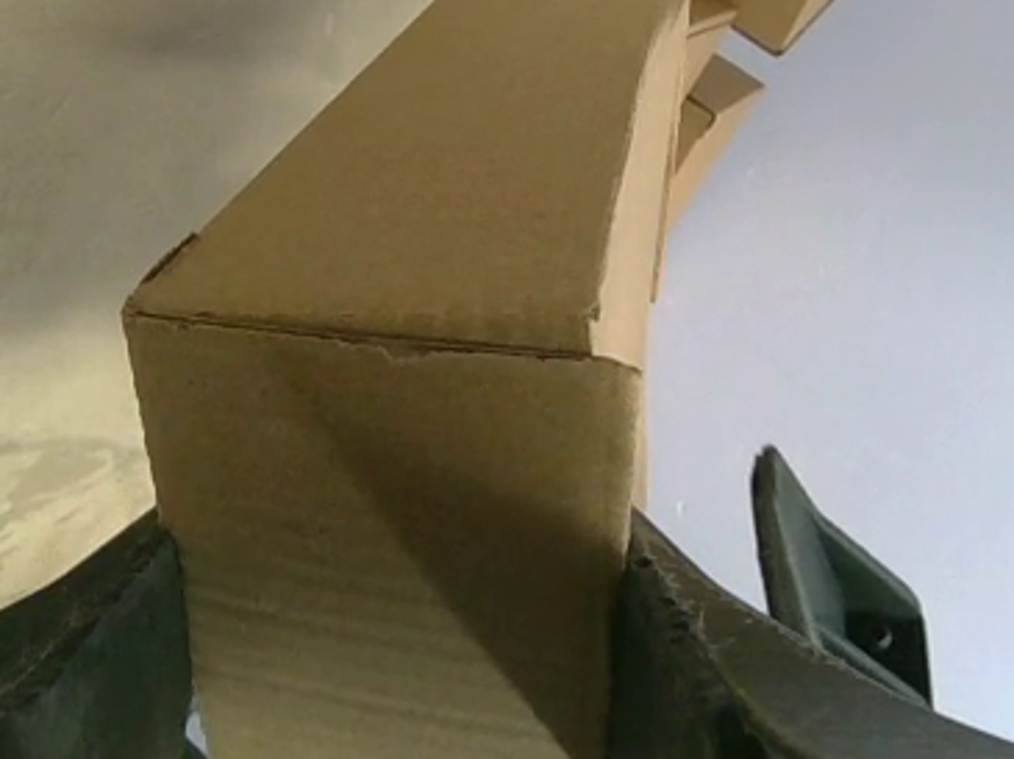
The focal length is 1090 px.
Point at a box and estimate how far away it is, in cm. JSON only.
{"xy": [404, 490], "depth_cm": 11.6}
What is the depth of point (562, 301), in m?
0.109
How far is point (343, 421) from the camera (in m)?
0.113
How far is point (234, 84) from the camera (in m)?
0.278
